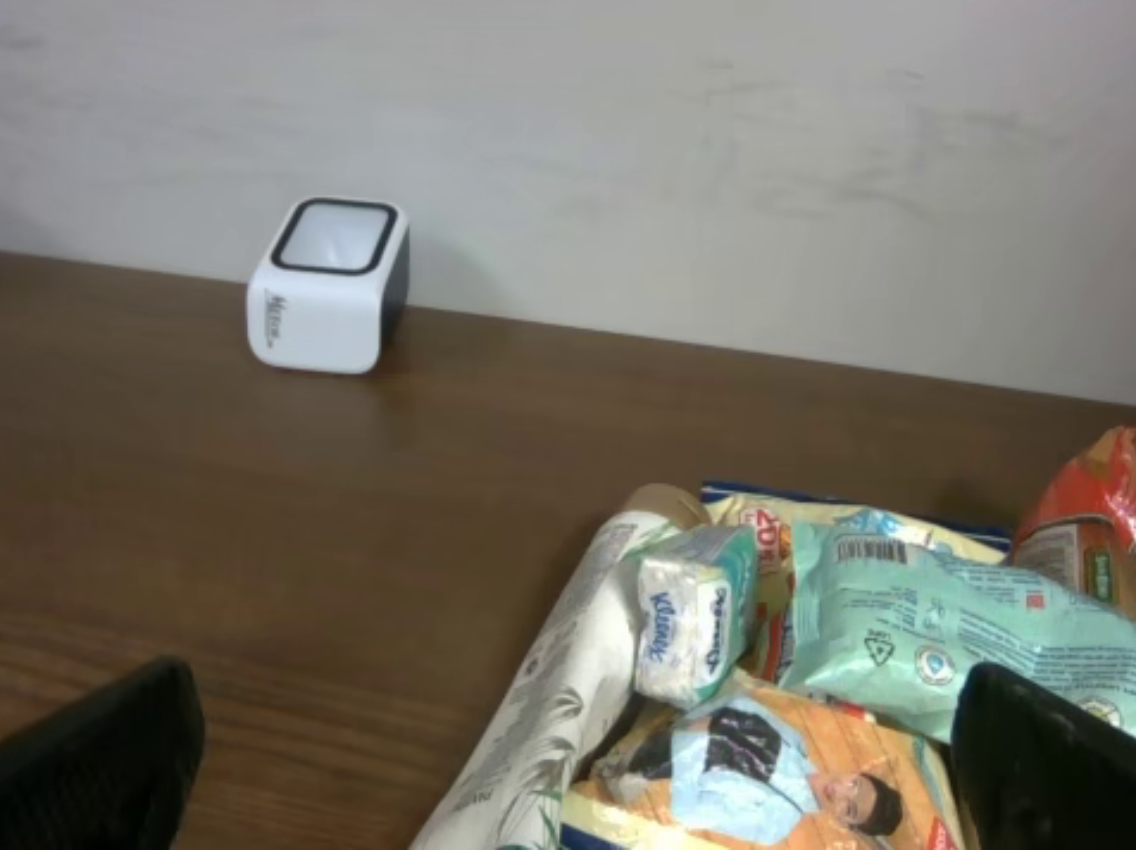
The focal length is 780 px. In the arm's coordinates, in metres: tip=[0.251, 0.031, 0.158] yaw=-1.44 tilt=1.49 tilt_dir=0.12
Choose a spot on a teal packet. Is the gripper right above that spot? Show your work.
Teal packet: pixel (910, 613)
Where the gripper would land: below the image
Error right in the image ≈ 0.117 m
Error up in the image ≈ 0.123 m
Image right, in the arm's axes = (cos(yaw), sin(yaw)) = (cos(-1.44), sin(-1.44)) = (0.130, -0.991)
Image up, in the arm's axes = (-sin(yaw), cos(yaw)) = (0.991, 0.130)
Move = error right * image right + error up * image up = 0.117 * (0.130, -0.991) + 0.123 * (0.991, 0.130) = (0.137, -0.100) m
New position = tip + move = (0.251, 0.031) + (0.137, -0.100) = (0.388, -0.069) m
Length of the move = sqrt(0.137^2 + (-0.100)^2) = 0.170 m
Lined up (within 0.02 m)? 0.170 >= 0.02, so no
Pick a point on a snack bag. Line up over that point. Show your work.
Snack bag: pixel (694, 565)
Where the gripper would land: below the image
Error right in the image ≈ 0.048 m
Error up in the image ≈ 0.141 m
Image right, in the arm's axes = (cos(yaw), sin(yaw)) = (cos(-1.44), sin(-1.44)) = (0.130, -0.991)
Image up, in the arm's axes = (-sin(yaw), cos(yaw)) = (0.991, 0.130)
Move = error right * image right + error up * image up = 0.048 * (0.130, -0.991) + 0.141 * (0.991, 0.130) = (0.146, -0.029) m
New position = tip + move = (0.251, 0.031) + (0.146, -0.029) = (0.397, 0.002) m
Length of the move = sqrt(0.146^2 + (-0.029)^2) = 0.149 m
Lined up before moving (within 0.02 m)? 0.149 >= 0.02, so no
